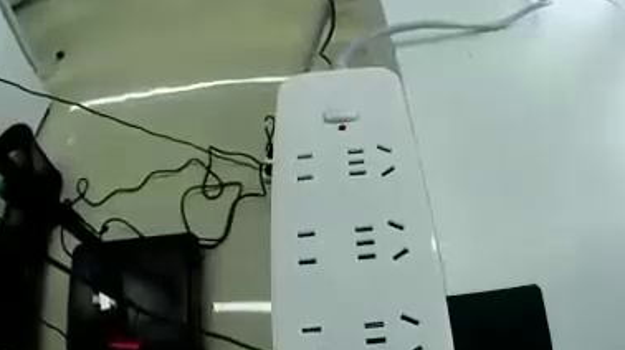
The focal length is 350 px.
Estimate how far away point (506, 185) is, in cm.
19.0
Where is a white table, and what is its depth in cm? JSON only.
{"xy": [602, 157], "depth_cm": 21.6}
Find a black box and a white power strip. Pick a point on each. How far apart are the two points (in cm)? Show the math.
Black box: pixel (139, 307), depth ≈ 74.3 cm
White power strip: pixel (354, 273), depth ≈ 14.2 cm
Difference in the image plane ≈ 59.8 cm
Depth difference = 74.3 - 14.2 = 60.1 cm
Total distance = √(difference in the image plane² + depth difference²) = √(59.8² + 60.1²) = 84.8 cm
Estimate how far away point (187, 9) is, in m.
1.45
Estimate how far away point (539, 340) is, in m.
0.15
